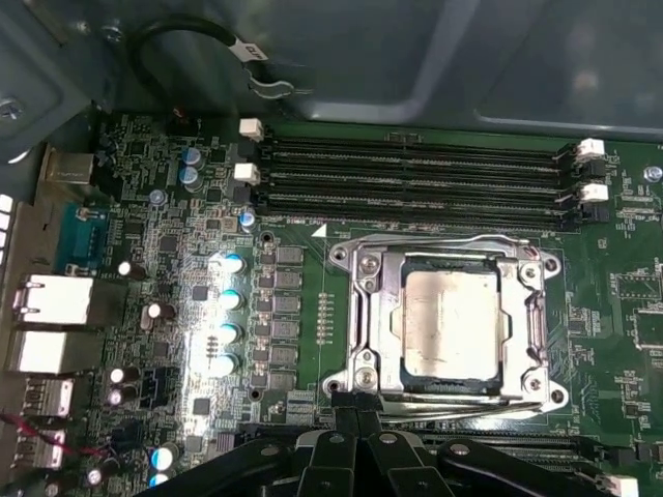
1. Depth estimate for the surface at (335,72), please. Answer in a sentence.
The surface at (335,72) sits about 16.7 centimeters away.
2. dist the surface at (175,78) to the surface at (425,310)? Tell me briefly.
About 14.0 centimeters, straight-line.
3. Can you tell if the surface at (492,333) is more than 9 centimeters away from the camera? Return a boolean.
true
4. Please give distance of the surface at (248,265) from the surface at (563,150). Tell me briefly.
About 15.2 centimeters, straight-line.
5. What distance separates the surface at (175,78) from the camera? Tell me briefly.
Close to 16.6 centimeters.
6. Is it more than 27 centimeters from the camera to the surface at (248,265)? Return a boolean.
false
